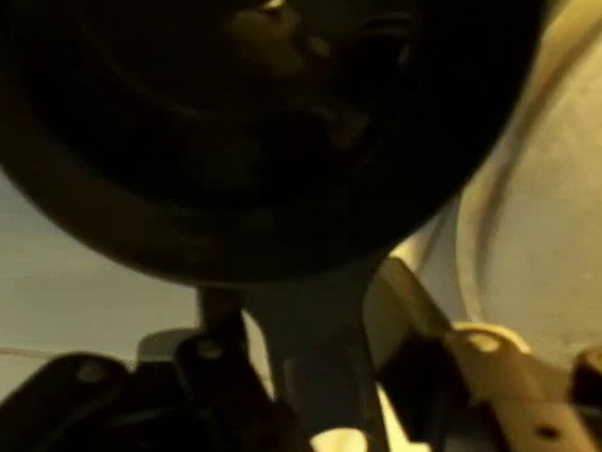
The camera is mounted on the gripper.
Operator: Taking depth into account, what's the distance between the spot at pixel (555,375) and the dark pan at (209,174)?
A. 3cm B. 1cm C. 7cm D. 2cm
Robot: C. 7cm
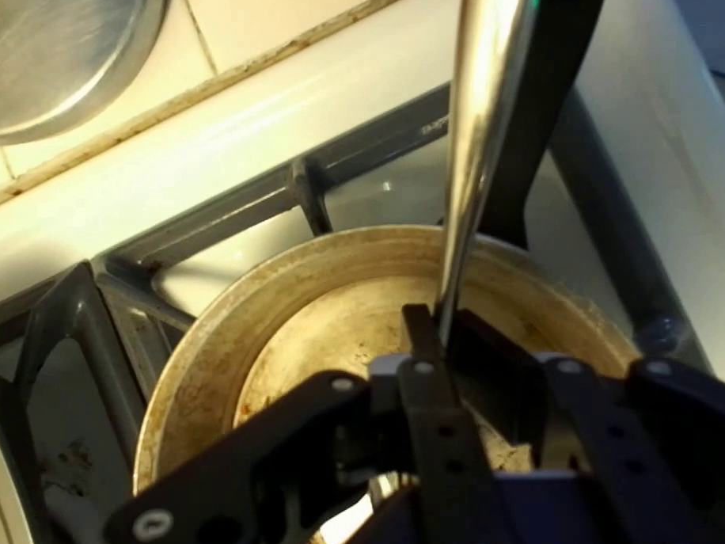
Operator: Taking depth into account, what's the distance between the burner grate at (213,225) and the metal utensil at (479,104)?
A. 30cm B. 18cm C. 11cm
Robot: B. 18cm
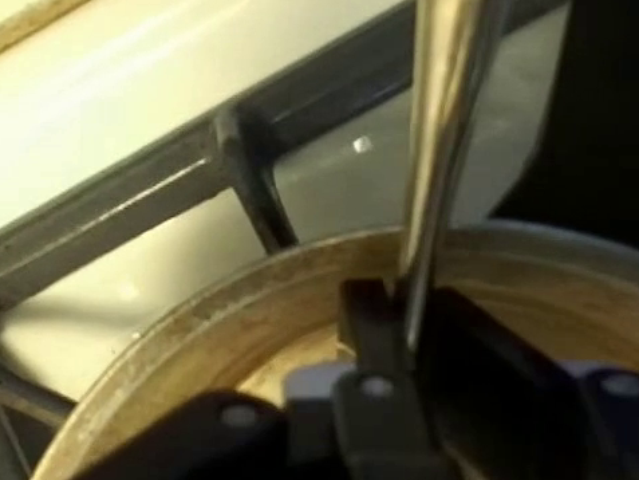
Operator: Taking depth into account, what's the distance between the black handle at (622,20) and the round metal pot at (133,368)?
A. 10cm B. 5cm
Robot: A. 10cm
